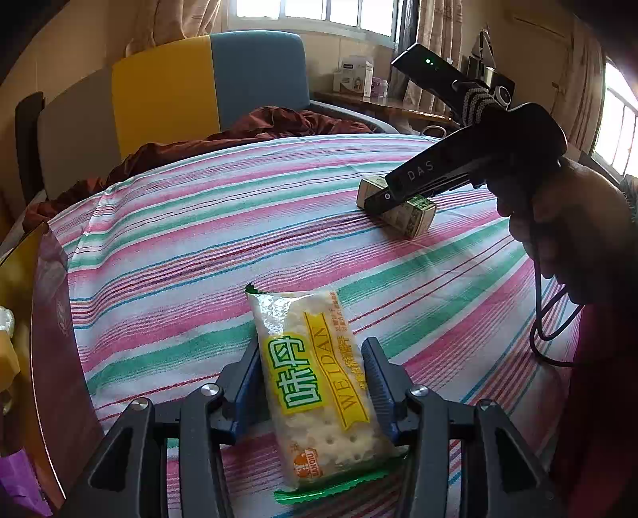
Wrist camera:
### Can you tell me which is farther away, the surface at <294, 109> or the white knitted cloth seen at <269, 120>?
I can't tell, because I don't see any white knitted cloth.

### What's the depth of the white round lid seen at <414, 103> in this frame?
No white round lid in view, so I can't say.

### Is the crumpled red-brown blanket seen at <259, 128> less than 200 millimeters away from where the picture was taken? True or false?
false

